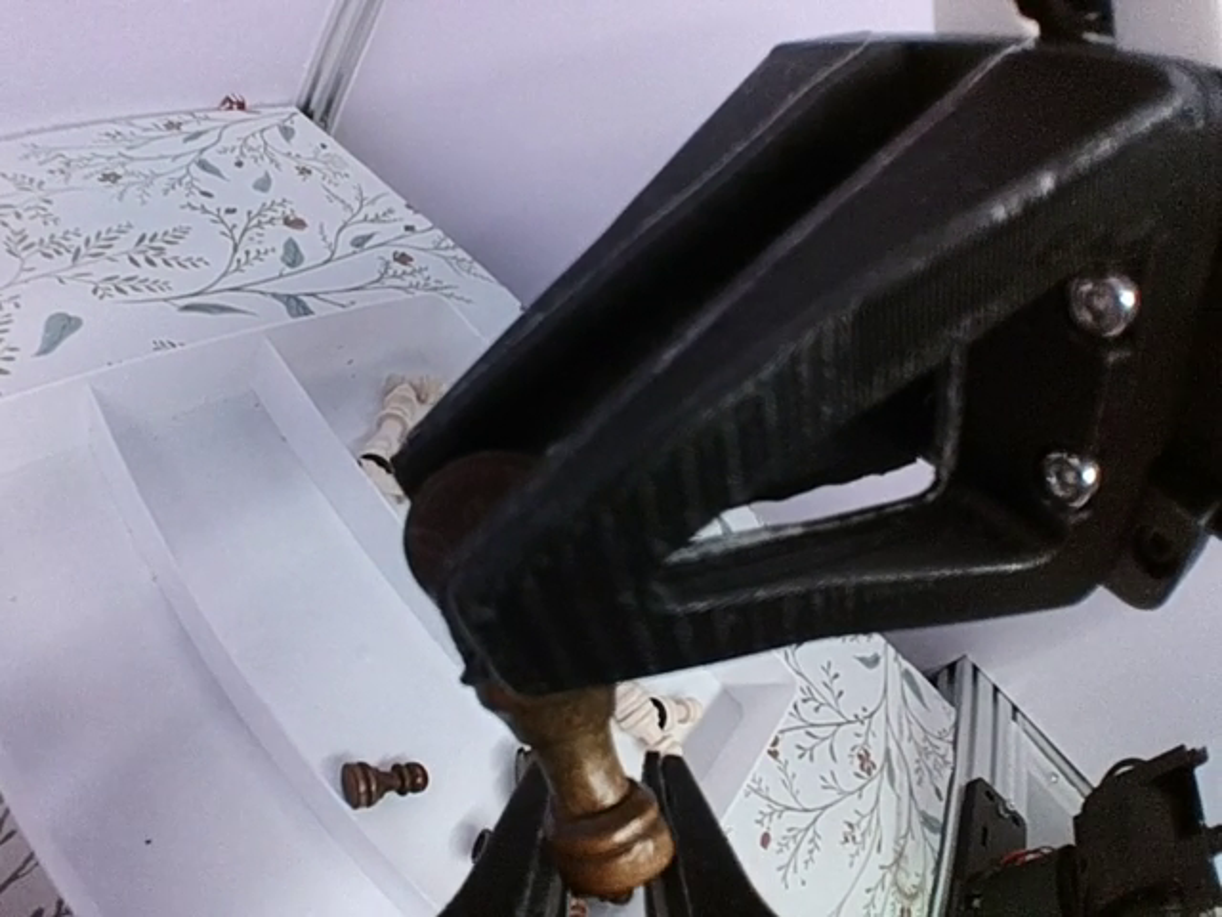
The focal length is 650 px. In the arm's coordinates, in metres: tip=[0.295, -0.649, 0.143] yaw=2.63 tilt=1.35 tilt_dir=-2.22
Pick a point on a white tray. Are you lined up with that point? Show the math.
White tray: at (201, 554)
Going straight down, the gripper lands at: (607, 779)
Offset right in the picture ≈ -0.093 m
Offset up in the picture ≈ 0.091 m
Picture right, in the arm's axes = (cos(yaw), sin(yaw)) = (cos(2.63), sin(2.63)) = (-0.872, 0.490)
Picture up, in the arm's axes = (-sin(yaw), cos(yaw)) = (-0.490, -0.872)
Move = offset right × picture right + offset up × picture up = -0.093 × (-0.872, 0.490) + 0.091 × (-0.490, -0.872) = (0.037, -0.125) m
New position = tip + move = (0.295, -0.649) + (0.037, -0.125) = (0.332, -0.774) m
Length of the move = √(0.037² + (-0.125)²) = 0.130 m
Lined up (within 0.02 m)? 0.130 ≥ 0.02, so no
